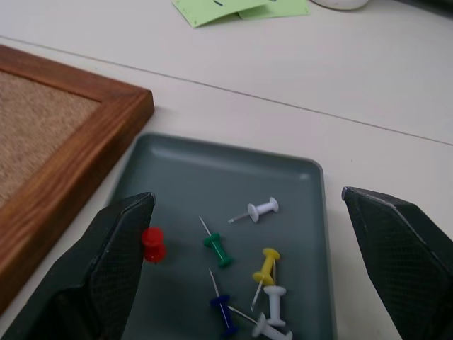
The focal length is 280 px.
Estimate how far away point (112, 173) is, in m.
0.14
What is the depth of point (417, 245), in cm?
6.3
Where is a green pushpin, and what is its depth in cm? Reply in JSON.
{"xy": [211, 241], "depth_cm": 12.2}
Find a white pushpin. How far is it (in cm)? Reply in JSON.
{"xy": [253, 212], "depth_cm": 13.5}
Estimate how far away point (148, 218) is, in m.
0.09
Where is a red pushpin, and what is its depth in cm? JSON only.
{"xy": [153, 235], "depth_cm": 8.6}
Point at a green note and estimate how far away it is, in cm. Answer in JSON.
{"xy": [199, 12], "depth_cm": 24.4}
